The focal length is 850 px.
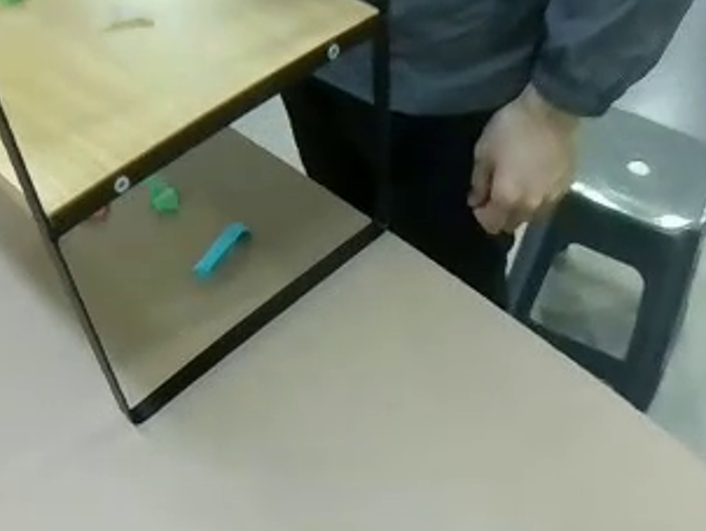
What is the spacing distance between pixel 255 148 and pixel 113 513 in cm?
29.2

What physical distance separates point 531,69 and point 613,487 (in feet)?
1.205

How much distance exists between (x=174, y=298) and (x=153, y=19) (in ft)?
0.571

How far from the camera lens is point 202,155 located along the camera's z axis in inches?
23.77

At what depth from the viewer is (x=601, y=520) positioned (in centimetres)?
41.5

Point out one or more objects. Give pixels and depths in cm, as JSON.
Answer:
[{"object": "metal stool", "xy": [637, 197], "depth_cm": 119.8}, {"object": "shelf", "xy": [101, 33], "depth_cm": 42.5}]

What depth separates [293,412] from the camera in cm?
45.9

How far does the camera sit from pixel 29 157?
35.9cm

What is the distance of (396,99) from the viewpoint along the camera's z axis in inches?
27.14

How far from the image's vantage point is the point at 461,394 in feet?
1.531

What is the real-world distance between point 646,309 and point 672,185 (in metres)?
0.191

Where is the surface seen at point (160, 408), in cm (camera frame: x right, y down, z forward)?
(-10.8, 7.9, 46.0)

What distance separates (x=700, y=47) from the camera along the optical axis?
211.4 centimetres

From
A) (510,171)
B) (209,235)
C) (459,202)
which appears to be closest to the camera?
(209,235)

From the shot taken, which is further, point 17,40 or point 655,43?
point 655,43

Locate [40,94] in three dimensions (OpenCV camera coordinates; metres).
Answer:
(-0.150, -0.088, 0.392)

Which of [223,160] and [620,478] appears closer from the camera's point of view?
[620,478]

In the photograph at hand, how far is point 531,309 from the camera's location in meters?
1.501
